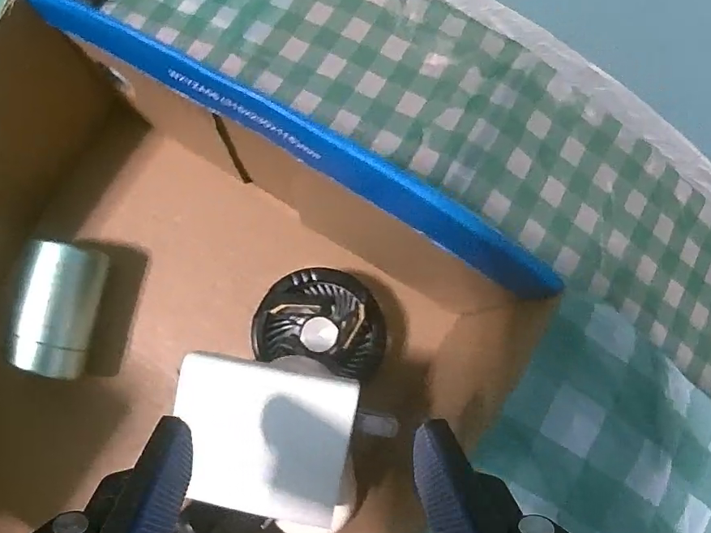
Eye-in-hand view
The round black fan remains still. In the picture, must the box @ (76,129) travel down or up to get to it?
down
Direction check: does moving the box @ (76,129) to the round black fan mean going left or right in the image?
right
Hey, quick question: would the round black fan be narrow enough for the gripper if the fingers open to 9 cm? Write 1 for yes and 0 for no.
1
